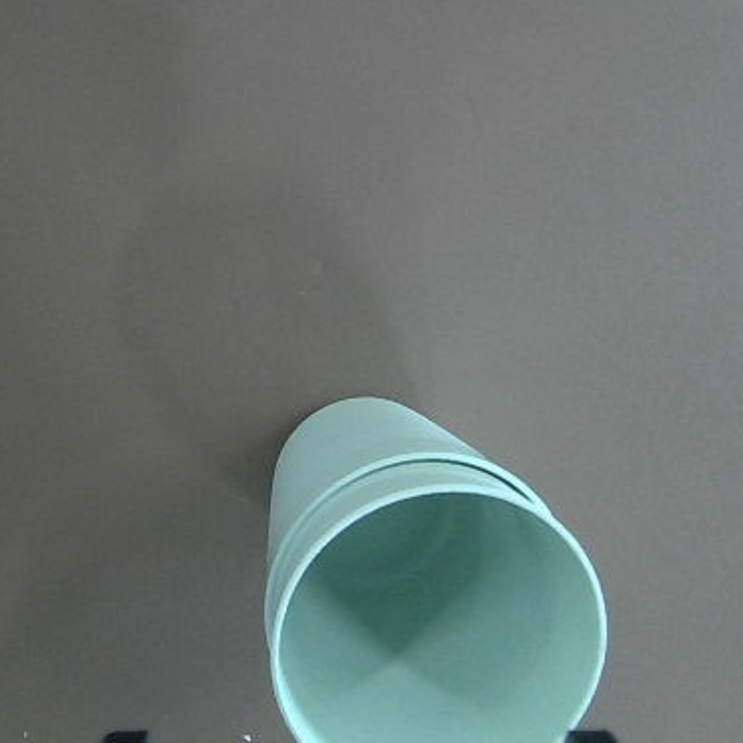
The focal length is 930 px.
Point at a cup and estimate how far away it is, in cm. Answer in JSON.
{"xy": [437, 603], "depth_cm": 26.8}
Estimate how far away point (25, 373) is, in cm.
28.3
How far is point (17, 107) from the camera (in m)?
0.271
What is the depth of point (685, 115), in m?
0.295
